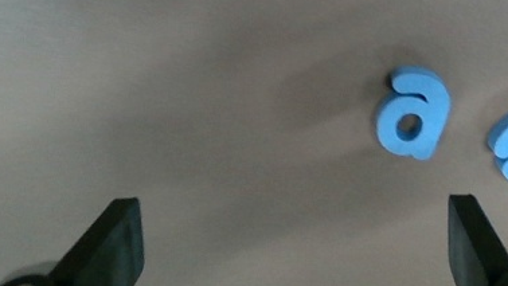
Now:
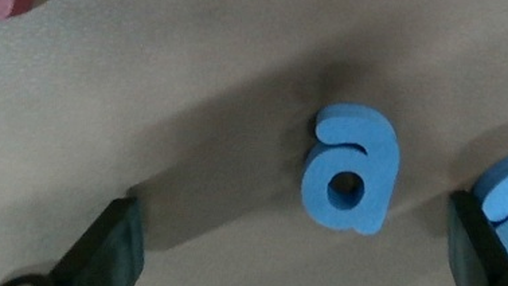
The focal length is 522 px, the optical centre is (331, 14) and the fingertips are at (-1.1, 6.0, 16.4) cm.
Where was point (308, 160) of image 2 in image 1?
[383, 104]
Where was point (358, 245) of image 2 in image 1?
[415, 166]
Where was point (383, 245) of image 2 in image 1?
[429, 169]
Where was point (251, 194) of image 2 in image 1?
[340, 127]
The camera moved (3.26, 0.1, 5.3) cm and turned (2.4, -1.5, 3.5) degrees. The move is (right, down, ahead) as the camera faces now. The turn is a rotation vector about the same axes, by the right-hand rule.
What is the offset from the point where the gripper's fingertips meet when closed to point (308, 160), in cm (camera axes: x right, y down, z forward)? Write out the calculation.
Match in image 1: (383, 104)
Lens distortion: small
Corrected for the turn = (383, 104) rotated by (-2.4, 1.5, -3.5) degrees = (403, 123)
Disparity in x = 403 - 308 = 95 px
Pixels from centre = 403 - 331 = 72 px
Depth = (focal length * move right - pixels from centre * move ahead) / disparity = (522 * 3.26 - 72 * 5.3) / 95 = (1701.72 - 381.6) / 95 = 1320.12 / 95 = 13.9 cm
Right of the camera = (x - centre x) * depth / focal length = (308 - 331) * 13.9 / 522 = -0.6 cm
Down from the camera = (y - centre y) * depth / focal length = (160 - 14) * 13.9 / 522 = 3.9 cm
From the fingertips = (right, down, depth) - fingertips = (-0.6, 3.9, 13.9) - (-1.1, 6.0, 16.4) = (0.5, -2.1, -2.5) cm
Between the fingers? no
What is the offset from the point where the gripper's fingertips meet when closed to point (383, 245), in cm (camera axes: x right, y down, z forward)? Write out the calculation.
Match in image 1: (429, 169)
Lens distortion: small
Corrected for the turn = (429, 169) rotated by (-2.4, 1.5, -3.5) degrees = (455, 187)
Disparity in x = 455 - 383 = 72 px
Pixels from centre = 455 - 331 = 124 px
Depth = (focal length * move right - pixels from centre * move ahead) / disparity = (522 * 3.26 - 124 * 5.3) / 72 = (1701.72 - 657.2) / 72 = 1044.52 / 72 = 14.5 cm
Right of the camera = (x - centre x) * depth / focal length = (383 - 331) * 14.5 / 522 = 1.4 cm
Down from the camera = (y - centre y) * depth / focal length = (245 - 14) * 14.5 / 522 = 6.4 cm
From the fingertips = (right, down, depth) - fingertips = (1.4, 6.4, 14.5) - (-1.1, 6.0, 16.4) = (2.5, 0.4, -1.9) cm
Between the fingers? maybe
